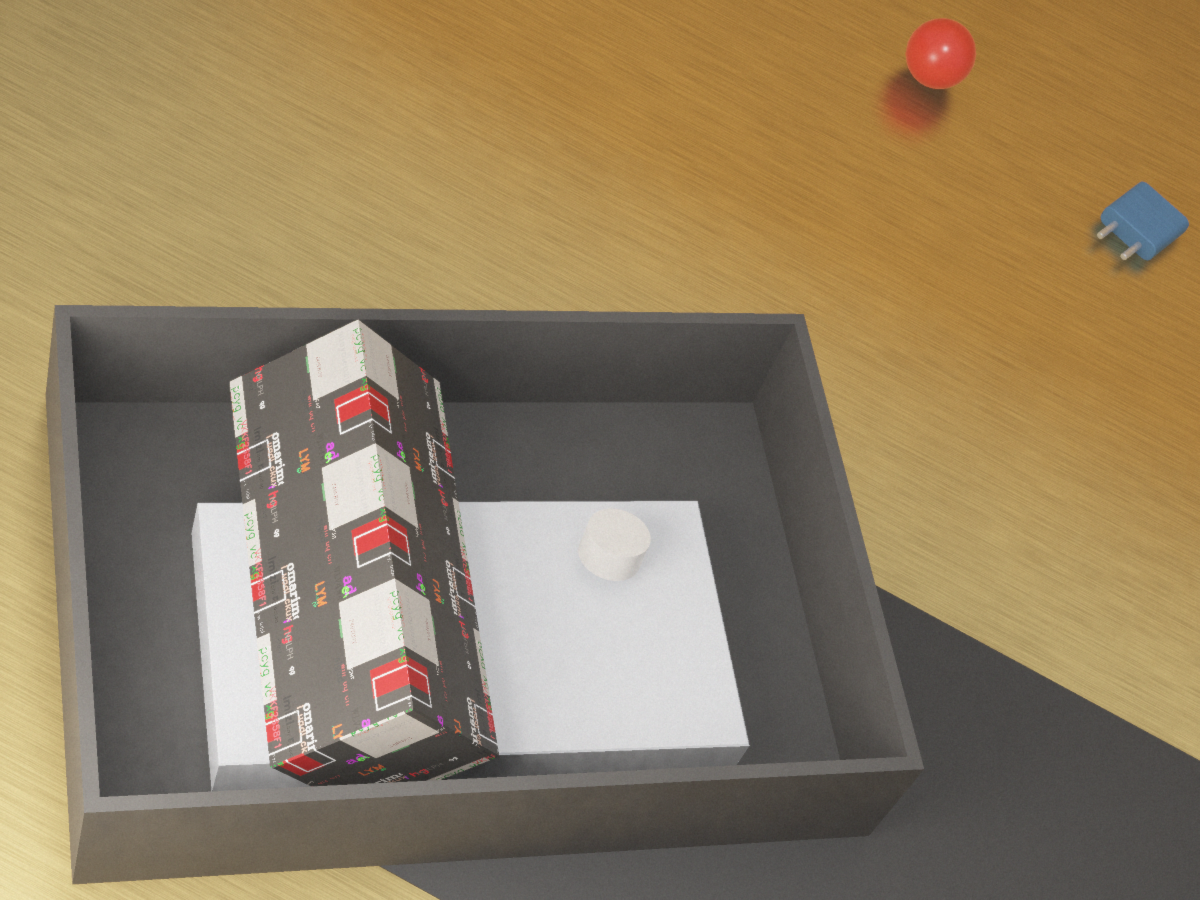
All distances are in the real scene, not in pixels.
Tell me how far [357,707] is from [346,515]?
3.71 inches

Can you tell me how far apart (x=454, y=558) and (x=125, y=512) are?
16.8cm

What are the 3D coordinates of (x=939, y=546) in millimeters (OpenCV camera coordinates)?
(181, 52, 1244)

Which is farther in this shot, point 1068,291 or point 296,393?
point 1068,291

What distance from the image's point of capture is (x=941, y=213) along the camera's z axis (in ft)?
4.53

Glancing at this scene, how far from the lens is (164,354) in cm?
113.2

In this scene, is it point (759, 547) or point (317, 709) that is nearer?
point (317, 709)

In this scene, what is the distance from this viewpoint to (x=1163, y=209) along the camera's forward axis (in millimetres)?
1409

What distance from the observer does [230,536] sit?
1099mm

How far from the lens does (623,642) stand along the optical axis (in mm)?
1121

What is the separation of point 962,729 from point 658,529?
18.7 cm

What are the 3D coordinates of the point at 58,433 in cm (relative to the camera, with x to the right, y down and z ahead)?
(-25.1, -0.8, 107.7)

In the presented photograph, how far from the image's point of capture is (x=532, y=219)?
129.8 centimetres

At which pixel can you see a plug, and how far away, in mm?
(1143, 221), 1399 mm

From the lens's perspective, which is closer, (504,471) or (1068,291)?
(504,471)

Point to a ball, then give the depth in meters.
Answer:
[940,53], 1.405 meters

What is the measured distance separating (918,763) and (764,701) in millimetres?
107

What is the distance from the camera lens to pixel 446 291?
125.5cm

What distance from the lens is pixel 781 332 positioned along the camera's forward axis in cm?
120.8
